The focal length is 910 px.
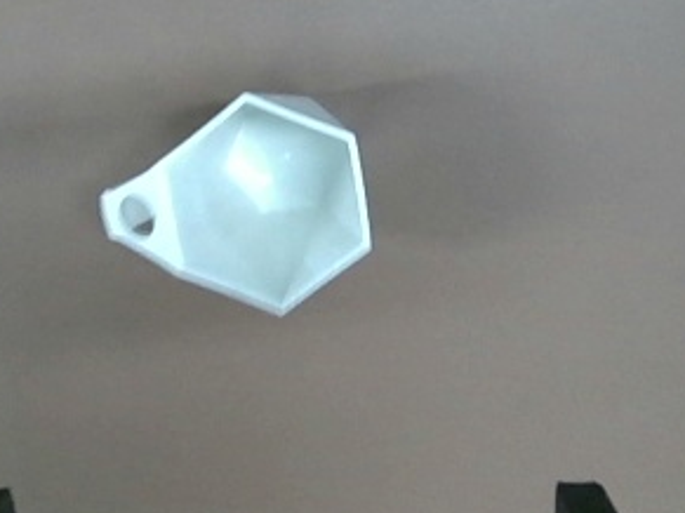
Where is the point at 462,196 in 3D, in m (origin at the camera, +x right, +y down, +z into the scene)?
(0.058, -0.030, 0.444)

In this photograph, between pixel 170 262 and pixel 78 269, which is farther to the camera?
pixel 78 269

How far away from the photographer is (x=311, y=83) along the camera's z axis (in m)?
0.430

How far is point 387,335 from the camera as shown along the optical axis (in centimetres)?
46.6

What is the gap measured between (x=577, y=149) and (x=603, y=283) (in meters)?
0.069

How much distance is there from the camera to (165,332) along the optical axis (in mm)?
469

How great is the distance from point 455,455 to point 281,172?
17.6 centimetres

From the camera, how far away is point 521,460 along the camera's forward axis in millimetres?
482

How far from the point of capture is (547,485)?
1.594 ft

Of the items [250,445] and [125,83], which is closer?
[125,83]

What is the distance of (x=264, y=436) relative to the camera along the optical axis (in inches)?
19.05

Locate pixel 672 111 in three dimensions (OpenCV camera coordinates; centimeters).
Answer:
(15.7, -6.9, 42.8)

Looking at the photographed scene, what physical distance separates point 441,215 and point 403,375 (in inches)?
3.37

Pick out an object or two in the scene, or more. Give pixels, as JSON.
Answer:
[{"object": "cup", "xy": [260, 205]}]

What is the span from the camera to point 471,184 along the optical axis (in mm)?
442

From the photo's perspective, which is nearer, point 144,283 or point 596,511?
point 596,511

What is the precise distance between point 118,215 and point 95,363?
0.449 feet

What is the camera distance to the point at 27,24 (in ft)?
1.399
